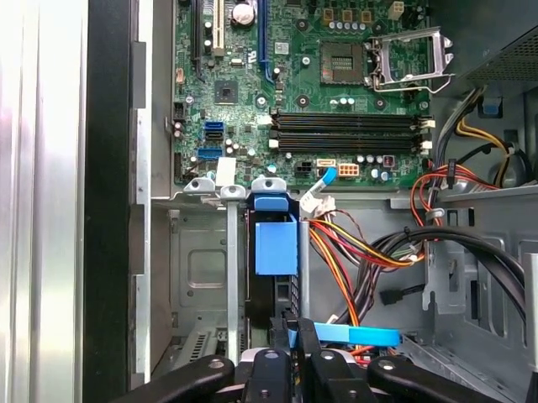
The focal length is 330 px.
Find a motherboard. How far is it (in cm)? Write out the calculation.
Pixel: (275, 96)
Endpoints: (174, 94), (428, 94)
Apparent size = 428 − 174 = 254 px
Real size ≈ 24.4 cm
Depth = focal length × real size ÷ apparent size = 330 × 24.4 ÷ 254 = 31.7 cm
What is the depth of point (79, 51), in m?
0.321
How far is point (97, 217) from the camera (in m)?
0.146
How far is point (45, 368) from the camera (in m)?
0.307
